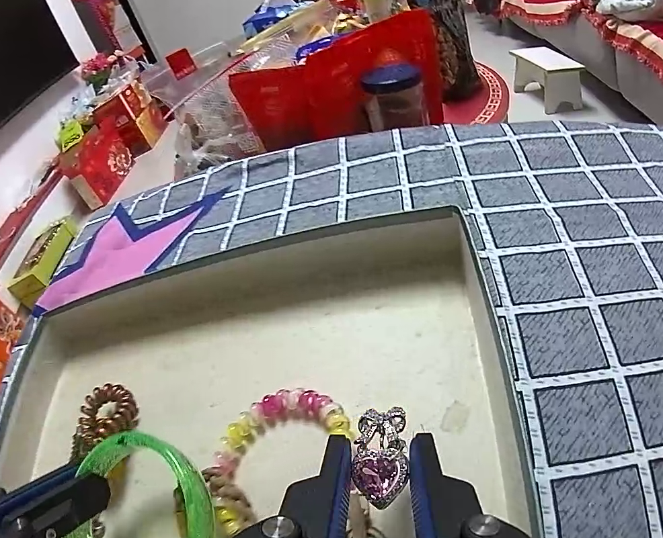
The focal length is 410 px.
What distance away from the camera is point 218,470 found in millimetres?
150

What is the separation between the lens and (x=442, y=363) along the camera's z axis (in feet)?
0.551

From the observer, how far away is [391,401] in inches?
6.39

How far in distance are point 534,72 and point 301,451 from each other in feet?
5.226

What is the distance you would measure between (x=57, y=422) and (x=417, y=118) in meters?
0.599

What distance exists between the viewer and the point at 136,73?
2.237 metres

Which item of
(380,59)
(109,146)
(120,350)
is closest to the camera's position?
(120,350)

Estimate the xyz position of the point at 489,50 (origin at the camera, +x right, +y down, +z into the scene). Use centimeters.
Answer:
(82.4, -127.8, 198.0)

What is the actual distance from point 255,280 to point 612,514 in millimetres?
198

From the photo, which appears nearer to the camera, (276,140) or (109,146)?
(276,140)

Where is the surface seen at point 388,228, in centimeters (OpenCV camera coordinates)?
(2.7, -2.0, 19.5)

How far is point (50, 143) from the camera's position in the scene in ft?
6.841

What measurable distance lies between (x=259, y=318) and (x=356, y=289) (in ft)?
0.175

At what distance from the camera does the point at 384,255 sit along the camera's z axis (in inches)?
7.93

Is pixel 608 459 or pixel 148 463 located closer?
pixel 608 459

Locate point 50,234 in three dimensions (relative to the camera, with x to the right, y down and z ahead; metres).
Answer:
(-1.263, -0.215, 1.549)

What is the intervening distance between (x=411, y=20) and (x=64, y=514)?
71.2 cm

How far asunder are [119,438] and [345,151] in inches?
9.98

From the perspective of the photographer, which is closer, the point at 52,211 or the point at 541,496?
the point at 541,496

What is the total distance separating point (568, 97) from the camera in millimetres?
1276

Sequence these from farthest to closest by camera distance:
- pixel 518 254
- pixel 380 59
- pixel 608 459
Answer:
pixel 380 59 > pixel 518 254 > pixel 608 459

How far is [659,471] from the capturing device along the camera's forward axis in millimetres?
105

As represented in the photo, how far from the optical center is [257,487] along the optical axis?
15.0cm
